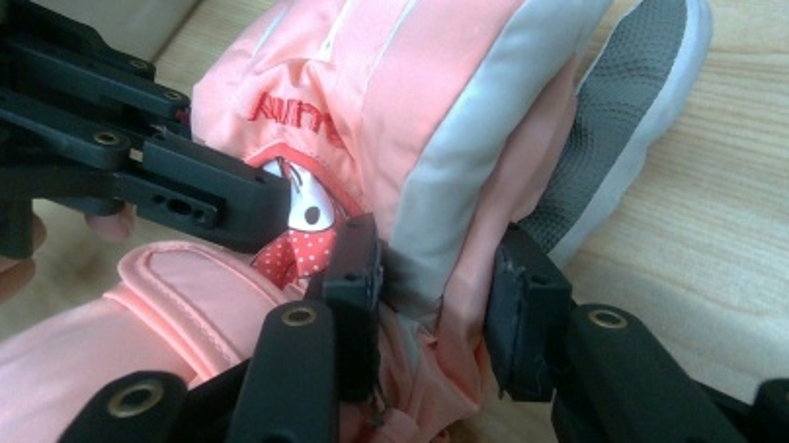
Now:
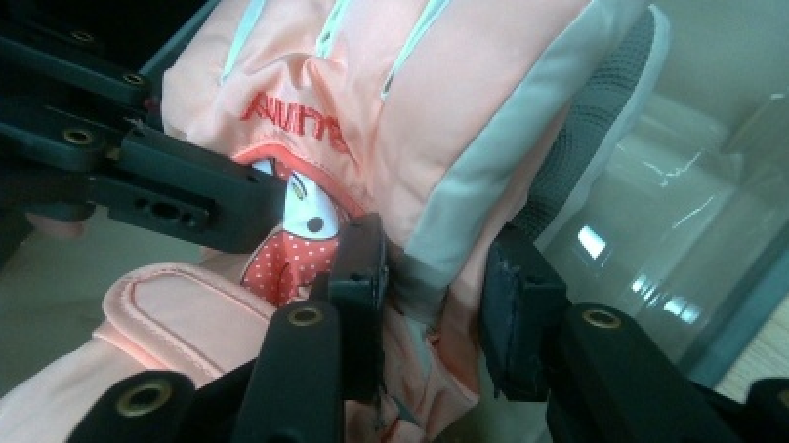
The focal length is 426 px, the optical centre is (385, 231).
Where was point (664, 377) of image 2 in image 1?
on the gripper
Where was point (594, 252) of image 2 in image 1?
out of view
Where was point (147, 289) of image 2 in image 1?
moved
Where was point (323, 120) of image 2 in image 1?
moved
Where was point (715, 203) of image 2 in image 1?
out of view
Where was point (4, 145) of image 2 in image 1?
moved
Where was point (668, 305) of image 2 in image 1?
out of view
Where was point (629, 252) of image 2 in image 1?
out of view
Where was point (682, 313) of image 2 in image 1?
out of view
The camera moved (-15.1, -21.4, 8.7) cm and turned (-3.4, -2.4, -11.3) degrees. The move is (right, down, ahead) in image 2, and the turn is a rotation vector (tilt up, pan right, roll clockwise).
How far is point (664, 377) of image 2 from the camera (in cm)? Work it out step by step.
Match in image 1: it moves with the camera, so can't triangulate
Estimated depth ≈ 5.5 cm
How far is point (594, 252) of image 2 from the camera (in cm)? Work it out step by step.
Match in image 1: out of view, so can't triangulate
Estimated depth ≈ 17.1 cm
